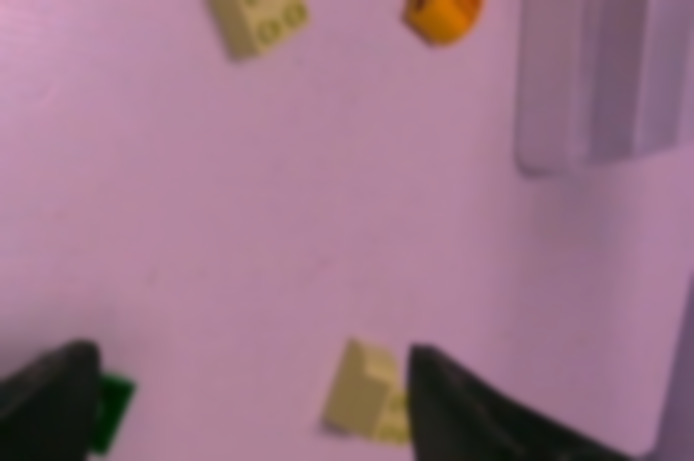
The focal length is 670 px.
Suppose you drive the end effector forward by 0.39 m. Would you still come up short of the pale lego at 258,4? no
